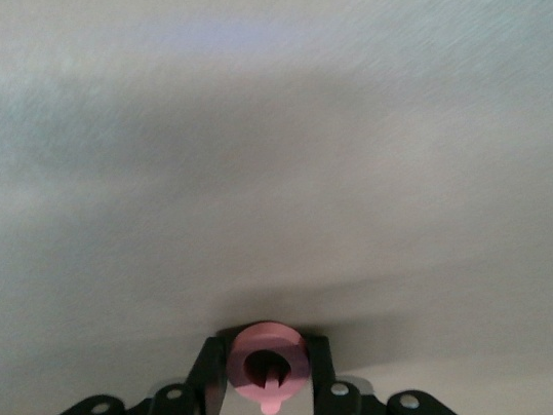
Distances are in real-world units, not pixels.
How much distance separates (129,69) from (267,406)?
13.1cm

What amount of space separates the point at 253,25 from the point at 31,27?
0.229 ft

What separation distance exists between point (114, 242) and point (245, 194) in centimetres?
5.3

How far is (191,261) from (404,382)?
101mm

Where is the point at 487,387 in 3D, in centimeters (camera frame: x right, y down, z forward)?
(8.8, 7.5, 16.0)

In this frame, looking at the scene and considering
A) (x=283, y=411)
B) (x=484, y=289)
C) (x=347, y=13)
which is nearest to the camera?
(x=347, y=13)

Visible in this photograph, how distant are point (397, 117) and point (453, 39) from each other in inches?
1.13

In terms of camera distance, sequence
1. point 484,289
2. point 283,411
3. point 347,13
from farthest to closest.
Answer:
point 283,411
point 484,289
point 347,13

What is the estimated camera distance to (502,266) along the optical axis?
14.3 cm

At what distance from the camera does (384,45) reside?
12.3 centimetres

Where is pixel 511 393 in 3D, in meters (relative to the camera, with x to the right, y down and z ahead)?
(0.099, 0.078, 0.160)

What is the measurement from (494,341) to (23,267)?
18.5cm

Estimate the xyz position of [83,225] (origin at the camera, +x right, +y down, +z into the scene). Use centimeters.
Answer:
(-7.0, 0.7, 14.7)

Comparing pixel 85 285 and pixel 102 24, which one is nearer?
pixel 102 24

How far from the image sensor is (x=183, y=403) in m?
0.111

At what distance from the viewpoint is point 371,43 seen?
123 mm

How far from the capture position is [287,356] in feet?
0.479

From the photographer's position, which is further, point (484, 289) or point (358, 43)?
point (484, 289)

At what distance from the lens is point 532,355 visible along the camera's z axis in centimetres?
15.4

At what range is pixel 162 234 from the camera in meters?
0.146

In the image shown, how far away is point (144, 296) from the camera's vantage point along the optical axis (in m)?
0.155

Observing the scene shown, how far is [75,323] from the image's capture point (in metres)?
0.160

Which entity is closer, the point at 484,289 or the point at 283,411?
the point at 484,289
